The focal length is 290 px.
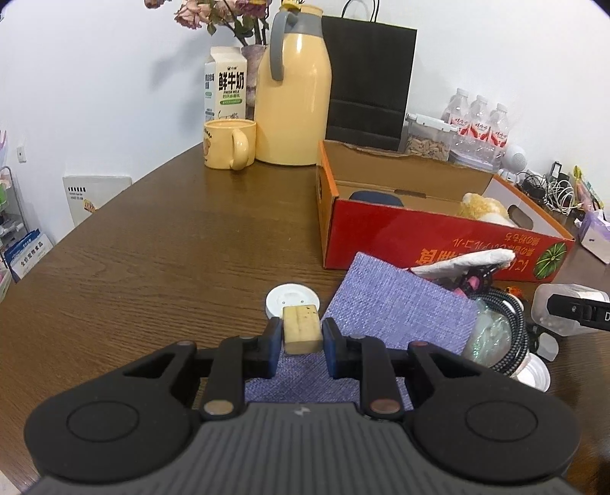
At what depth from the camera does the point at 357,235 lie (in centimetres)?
23.9

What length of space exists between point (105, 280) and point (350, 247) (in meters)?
0.231

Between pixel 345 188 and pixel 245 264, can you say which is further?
pixel 345 188

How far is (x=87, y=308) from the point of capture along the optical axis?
18.8cm

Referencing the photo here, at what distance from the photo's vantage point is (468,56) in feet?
1.688

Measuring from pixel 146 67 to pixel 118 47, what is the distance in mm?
156

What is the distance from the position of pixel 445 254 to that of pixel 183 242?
265 millimetres

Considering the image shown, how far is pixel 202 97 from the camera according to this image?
67.5cm

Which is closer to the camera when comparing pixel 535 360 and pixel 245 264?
pixel 535 360

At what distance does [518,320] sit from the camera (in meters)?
0.140

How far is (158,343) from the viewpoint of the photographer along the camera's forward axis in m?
0.177

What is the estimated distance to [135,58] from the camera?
1.976 feet

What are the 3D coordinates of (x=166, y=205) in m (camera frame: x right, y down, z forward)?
(-0.183, -0.065, 0.347)

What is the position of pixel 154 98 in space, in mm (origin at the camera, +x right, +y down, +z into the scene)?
(-447, -473, 679)

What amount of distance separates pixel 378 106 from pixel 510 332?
1.812ft

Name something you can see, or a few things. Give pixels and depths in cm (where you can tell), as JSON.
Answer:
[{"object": "yellow mug", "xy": [229, 144], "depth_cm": 43.7}, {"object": "milk carton", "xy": [227, 90], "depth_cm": 50.5}, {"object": "small tan wooden block", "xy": [302, 330], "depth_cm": 14.0}, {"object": "yellow thermos jug", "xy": [292, 95], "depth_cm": 43.4}, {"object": "white round disc", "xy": [292, 299]}, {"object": "braided cable", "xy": [507, 328]}]

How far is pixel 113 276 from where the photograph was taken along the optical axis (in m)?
0.225

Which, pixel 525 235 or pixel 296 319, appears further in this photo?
pixel 525 235
